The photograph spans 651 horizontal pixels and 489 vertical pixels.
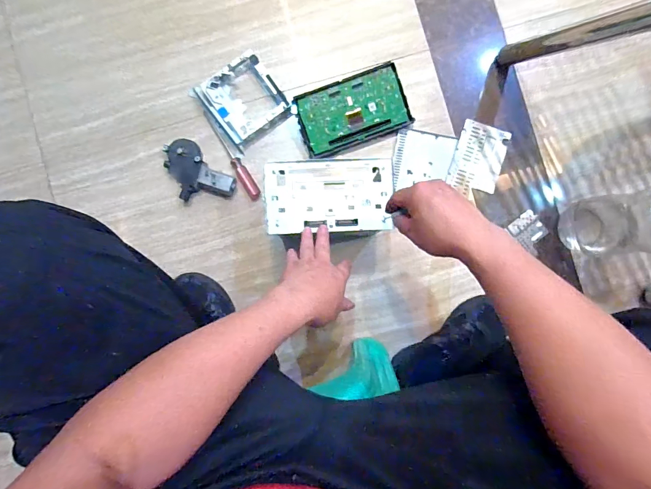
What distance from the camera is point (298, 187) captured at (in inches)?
22.28

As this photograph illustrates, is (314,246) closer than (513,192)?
Yes

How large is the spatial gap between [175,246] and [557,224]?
0.753 meters

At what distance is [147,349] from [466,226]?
33.7 centimetres

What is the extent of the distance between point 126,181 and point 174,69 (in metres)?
0.252

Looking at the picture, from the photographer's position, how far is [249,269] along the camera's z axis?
2.403 feet

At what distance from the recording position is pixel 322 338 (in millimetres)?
718

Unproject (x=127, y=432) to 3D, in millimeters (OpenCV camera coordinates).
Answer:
(-150, 142, 277)

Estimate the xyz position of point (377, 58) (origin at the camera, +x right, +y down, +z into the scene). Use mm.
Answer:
(107, -386, 760)

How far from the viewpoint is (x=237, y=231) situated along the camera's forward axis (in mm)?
735

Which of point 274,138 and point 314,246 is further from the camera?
point 274,138

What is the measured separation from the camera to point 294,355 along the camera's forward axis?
0.720 m

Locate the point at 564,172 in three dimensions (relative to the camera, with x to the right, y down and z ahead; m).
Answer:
(0.476, -0.144, 0.733)

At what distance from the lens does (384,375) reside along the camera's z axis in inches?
24.08

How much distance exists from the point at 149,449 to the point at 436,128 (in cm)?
69.0

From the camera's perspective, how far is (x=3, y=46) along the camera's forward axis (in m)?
0.767

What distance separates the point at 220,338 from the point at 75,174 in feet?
2.015

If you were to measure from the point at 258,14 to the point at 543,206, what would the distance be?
0.701m

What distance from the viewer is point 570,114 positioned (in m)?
0.738

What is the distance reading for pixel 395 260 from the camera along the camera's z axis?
732 mm

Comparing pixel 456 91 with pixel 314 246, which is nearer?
pixel 314 246
